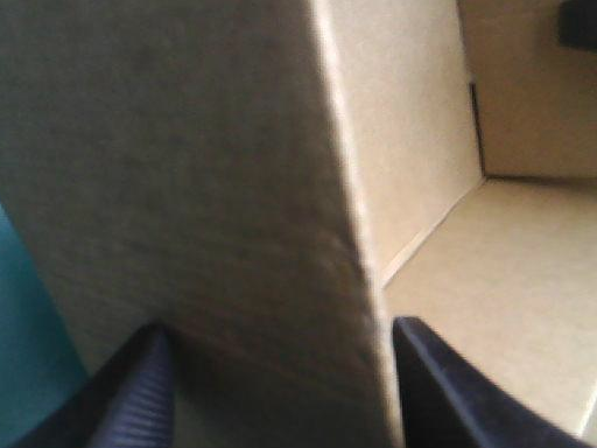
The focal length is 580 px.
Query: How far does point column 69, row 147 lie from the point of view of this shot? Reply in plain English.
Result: The z-distance from the camera to point column 69, row 147 is 11.0 cm.
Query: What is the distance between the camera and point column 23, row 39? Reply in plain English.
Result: The z-distance from the camera to point column 23, row 39 is 10.3 cm.
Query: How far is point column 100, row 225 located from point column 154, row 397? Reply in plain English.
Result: Measured point to point, point column 100, row 225 and point column 154, row 397 are 3.7 cm apart.
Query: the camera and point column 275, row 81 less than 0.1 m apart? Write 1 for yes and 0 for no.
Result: 1
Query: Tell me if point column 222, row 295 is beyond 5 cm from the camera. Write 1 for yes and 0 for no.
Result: 1
